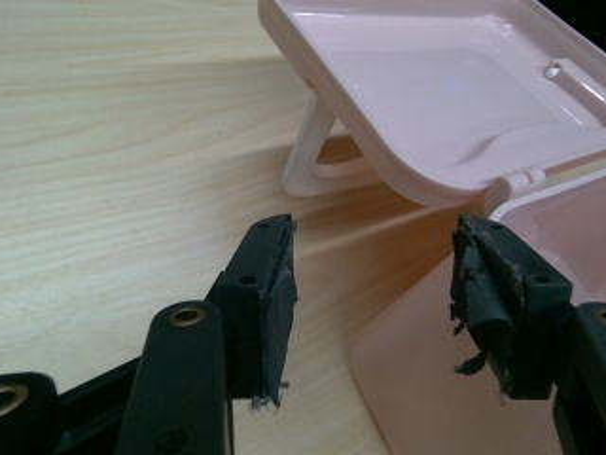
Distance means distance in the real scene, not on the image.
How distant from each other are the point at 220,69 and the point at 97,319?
0.632 feet

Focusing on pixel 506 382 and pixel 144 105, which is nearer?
pixel 506 382

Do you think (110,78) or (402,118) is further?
(110,78)

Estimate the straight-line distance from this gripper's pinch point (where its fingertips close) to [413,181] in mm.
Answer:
39

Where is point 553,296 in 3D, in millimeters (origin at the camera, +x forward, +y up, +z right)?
(69, -12, 45)

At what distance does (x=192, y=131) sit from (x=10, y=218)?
10.7 centimetres

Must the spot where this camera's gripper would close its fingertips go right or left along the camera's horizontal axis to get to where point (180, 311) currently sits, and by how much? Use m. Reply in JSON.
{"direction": "left", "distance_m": 0.041}

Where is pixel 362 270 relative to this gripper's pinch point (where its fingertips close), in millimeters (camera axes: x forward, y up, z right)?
(141, -19, 17)

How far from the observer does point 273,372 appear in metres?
0.083

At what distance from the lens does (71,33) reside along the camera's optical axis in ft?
0.925

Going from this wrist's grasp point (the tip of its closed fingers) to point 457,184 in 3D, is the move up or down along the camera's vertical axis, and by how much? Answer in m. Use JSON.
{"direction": "up", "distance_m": 0.022}

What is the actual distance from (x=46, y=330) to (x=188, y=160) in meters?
0.117

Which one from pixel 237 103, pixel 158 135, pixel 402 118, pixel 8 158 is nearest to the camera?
pixel 402 118

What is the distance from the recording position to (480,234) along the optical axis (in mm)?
92

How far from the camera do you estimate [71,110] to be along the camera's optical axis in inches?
9.91

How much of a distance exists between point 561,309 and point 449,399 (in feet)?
0.337

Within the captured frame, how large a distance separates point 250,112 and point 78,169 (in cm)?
11.3

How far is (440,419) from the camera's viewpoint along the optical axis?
163 mm

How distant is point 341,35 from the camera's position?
0.220m

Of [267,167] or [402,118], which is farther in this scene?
[267,167]

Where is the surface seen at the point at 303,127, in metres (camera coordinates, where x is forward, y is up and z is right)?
(0.196, 0.047, 0.001)

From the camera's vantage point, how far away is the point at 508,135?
0.189m

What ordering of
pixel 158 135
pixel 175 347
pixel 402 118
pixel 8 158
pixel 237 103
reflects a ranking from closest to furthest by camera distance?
1. pixel 175 347
2. pixel 402 118
3. pixel 8 158
4. pixel 158 135
5. pixel 237 103

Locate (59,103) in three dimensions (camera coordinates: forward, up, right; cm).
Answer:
(25.3, 7.2, -14.1)

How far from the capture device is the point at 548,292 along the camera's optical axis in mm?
69

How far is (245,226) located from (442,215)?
0.146 metres

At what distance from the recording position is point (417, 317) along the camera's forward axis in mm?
164
